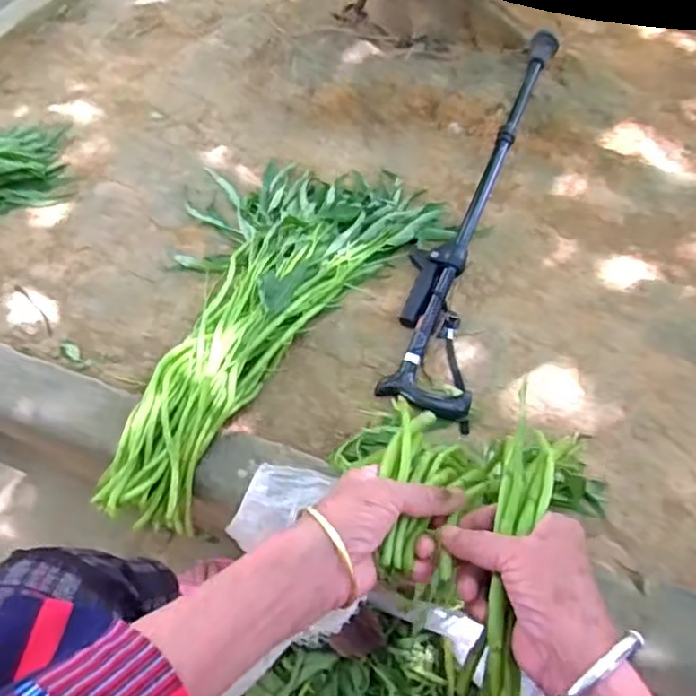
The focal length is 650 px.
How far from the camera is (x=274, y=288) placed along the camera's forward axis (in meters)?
0.847

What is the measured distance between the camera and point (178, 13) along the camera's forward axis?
1.350 m

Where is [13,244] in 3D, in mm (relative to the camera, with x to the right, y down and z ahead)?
(-504, -156, 974)

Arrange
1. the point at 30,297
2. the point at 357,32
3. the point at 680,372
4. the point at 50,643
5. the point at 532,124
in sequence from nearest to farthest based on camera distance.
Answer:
1. the point at 50,643
2. the point at 680,372
3. the point at 30,297
4. the point at 532,124
5. the point at 357,32

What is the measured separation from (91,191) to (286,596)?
2.943ft

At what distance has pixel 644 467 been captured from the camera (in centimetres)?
77.5

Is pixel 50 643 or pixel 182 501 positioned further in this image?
pixel 182 501

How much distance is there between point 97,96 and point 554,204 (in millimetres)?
865

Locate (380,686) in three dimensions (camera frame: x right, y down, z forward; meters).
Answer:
(0.034, 0.352, 0.673)

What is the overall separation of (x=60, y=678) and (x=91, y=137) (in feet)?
3.452

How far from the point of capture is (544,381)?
2.717 feet

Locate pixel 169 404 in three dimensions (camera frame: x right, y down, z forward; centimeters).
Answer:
(-20.1, 6.3, 73.1)

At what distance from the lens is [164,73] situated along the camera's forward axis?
1252 millimetres

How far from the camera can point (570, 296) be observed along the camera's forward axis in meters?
0.900

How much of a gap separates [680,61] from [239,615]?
1.362 metres

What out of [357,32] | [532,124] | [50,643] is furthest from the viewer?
[357,32]

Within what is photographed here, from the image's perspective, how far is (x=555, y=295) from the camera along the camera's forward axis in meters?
0.903

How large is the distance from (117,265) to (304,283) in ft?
0.998

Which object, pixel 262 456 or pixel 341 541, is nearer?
pixel 341 541

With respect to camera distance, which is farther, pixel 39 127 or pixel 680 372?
pixel 39 127

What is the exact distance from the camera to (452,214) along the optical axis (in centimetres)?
100.3

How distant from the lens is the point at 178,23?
1.330 metres

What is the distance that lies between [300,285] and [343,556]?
55.5 cm
